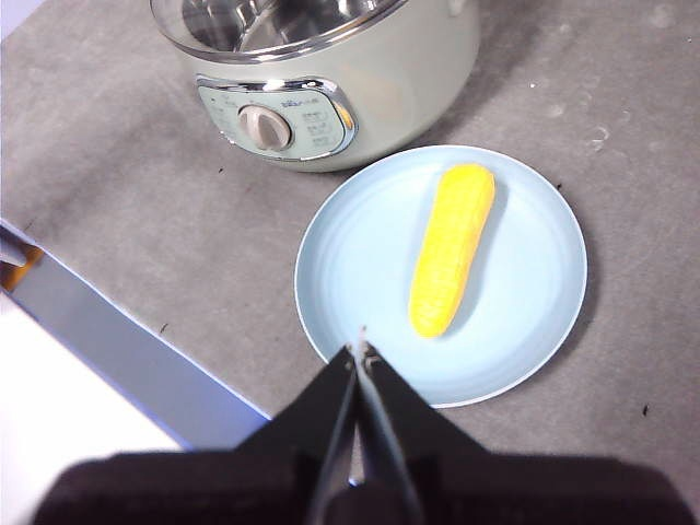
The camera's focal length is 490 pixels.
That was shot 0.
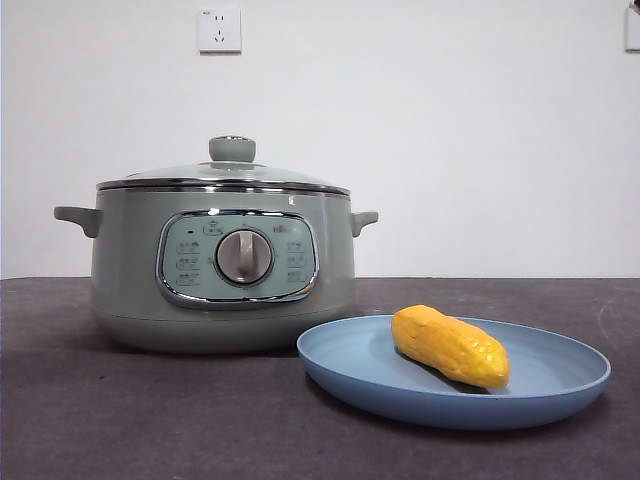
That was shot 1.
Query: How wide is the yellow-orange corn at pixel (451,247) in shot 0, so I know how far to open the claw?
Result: 3.5 cm.
